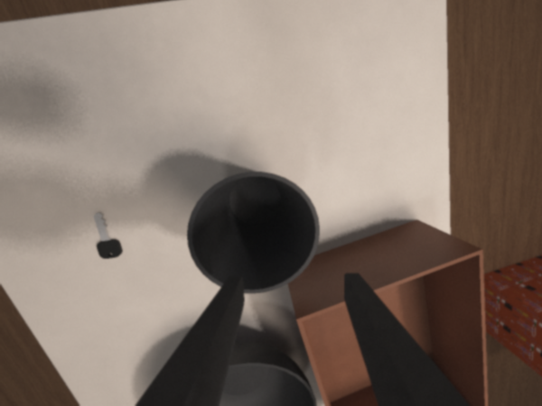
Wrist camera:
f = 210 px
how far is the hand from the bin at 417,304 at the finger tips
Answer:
278 millimetres.
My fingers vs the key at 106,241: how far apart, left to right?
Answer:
Left by 185 millimetres.
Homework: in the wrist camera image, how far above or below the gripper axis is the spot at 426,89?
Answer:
Up by 140 millimetres.
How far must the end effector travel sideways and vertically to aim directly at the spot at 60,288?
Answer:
Left by 237 millimetres and down by 65 millimetres.
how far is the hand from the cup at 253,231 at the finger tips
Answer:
108 millimetres.
